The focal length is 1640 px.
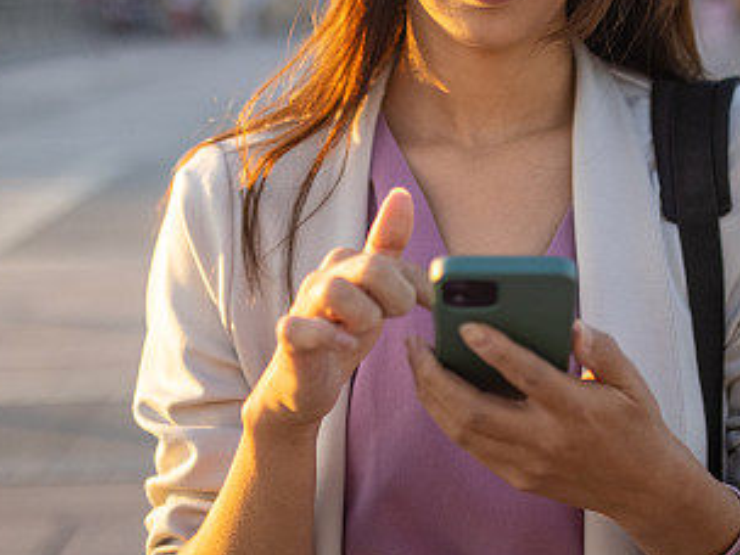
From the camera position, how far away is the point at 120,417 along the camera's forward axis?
5.71 metres

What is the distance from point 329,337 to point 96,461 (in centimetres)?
394

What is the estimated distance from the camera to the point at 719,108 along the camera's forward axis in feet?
5.61

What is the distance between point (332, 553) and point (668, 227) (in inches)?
18.8

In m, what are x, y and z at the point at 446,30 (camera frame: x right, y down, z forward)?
(0.08, -0.27, 1.74)

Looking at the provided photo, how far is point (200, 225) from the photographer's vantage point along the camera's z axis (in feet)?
5.74

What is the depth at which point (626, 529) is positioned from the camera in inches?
61.5

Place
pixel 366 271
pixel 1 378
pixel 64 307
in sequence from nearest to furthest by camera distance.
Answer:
pixel 366 271, pixel 1 378, pixel 64 307

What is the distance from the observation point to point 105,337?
22.6 ft

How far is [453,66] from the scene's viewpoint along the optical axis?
71.8 inches

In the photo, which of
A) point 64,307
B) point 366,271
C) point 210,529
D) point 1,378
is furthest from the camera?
point 64,307

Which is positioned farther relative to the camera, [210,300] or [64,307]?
[64,307]

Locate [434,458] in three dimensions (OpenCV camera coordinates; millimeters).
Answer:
(67, 185, 1695)

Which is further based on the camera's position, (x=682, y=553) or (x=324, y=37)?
(x=324, y=37)

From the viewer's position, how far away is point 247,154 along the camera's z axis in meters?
1.78

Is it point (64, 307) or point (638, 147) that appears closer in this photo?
point (638, 147)

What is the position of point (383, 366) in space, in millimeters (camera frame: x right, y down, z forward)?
(15, 93, 1730)

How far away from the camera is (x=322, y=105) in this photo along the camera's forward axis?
71.7 inches

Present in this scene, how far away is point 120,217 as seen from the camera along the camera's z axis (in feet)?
32.6

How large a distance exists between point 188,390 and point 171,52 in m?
33.3

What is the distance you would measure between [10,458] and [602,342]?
4081 millimetres

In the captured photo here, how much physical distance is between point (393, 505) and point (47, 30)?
36208mm

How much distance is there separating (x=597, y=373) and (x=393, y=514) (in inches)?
14.3
